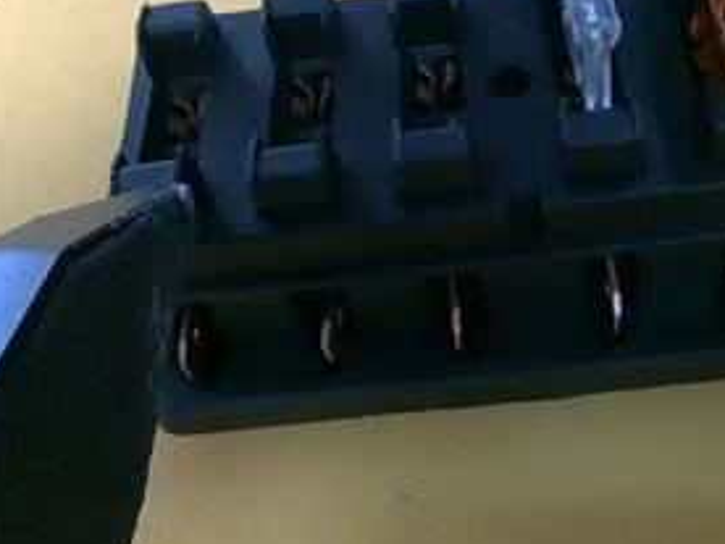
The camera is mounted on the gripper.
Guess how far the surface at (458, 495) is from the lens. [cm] approximately 12.3 cm
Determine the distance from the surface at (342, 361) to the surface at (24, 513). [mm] approximately 53 mm
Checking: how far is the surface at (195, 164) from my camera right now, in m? approximately 0.118 m
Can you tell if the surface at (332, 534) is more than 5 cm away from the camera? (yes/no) yes
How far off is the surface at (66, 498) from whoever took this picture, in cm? approximately 7.8 cm
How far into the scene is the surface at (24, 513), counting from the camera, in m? approximately 0.072 m
